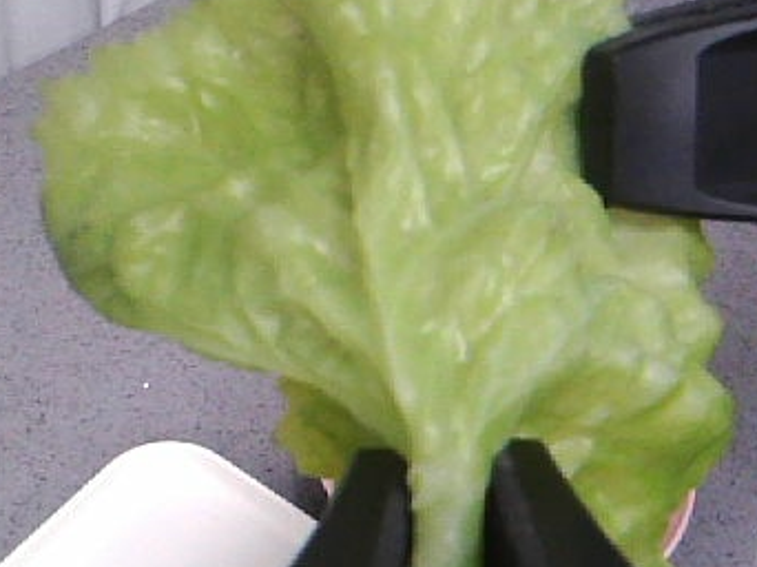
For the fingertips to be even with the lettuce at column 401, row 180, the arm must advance 1.5 cm.
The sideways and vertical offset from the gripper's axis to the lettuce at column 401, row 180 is 0.4 cm to the left and 3.4 cm up.
